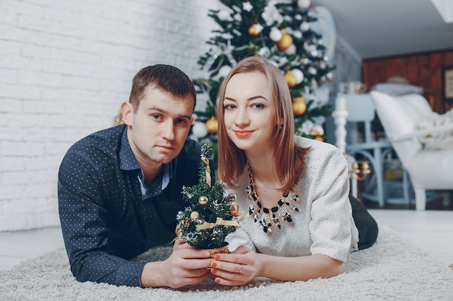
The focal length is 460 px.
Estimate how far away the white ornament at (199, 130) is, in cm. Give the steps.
Opposite edges: (199, 121), (199, 138)
Real span ≈ 11.5 cm
Span in pixels = 138 - 121 = 17 px
Distance from the camera = focal length · real span / span in pixels = 460 · 11.5 / 17 = 311.2 cm
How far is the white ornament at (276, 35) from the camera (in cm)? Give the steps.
Opposite edges: (275, 27), (275, 41)
Real span ≈ 10.4 cm
Span in pixels = 41 - 27 = 14 px
Distance from the camera = focal length · real span / span in pixels = 460 · 10.4 / 14 = 341.7 cm
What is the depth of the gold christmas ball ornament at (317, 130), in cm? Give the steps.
Opposite edges: (310, 131), (324, 131)
Real span ≈ 10.3 cm
Span in pixels = 324 - 310 = 14 px
Distance from the camera = focal length · real span / span in pixels = 460 · 10.3 / 14 = 338.4 cm
